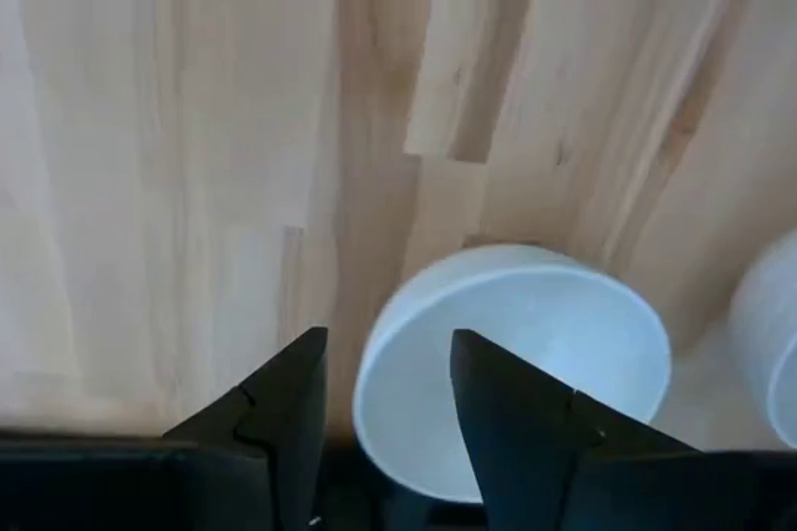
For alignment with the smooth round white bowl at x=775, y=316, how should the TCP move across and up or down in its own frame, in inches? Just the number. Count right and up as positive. 7.6, -1.7
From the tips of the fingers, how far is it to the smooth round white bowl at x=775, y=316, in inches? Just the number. 9.0
